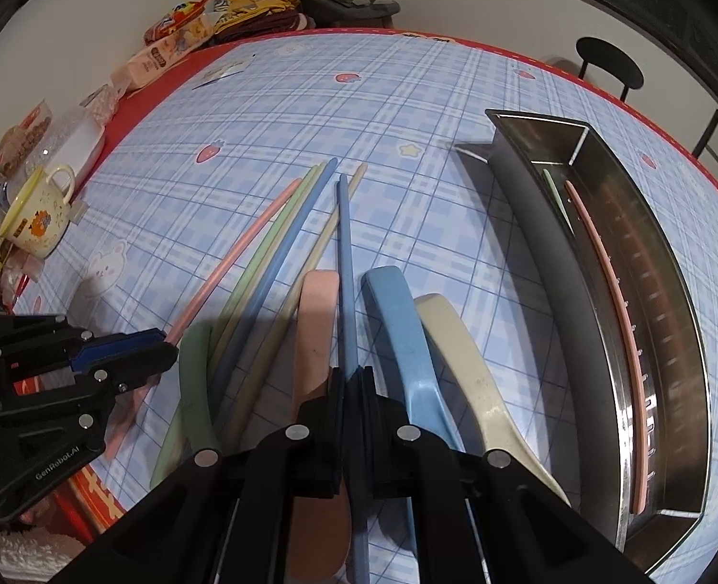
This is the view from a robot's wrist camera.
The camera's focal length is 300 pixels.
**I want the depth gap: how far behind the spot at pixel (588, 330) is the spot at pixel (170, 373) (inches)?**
1.6

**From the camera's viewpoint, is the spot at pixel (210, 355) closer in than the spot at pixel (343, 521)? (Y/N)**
N

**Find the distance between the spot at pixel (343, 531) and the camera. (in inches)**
3.5

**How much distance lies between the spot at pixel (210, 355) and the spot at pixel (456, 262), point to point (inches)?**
5.4

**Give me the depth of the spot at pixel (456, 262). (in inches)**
5.9

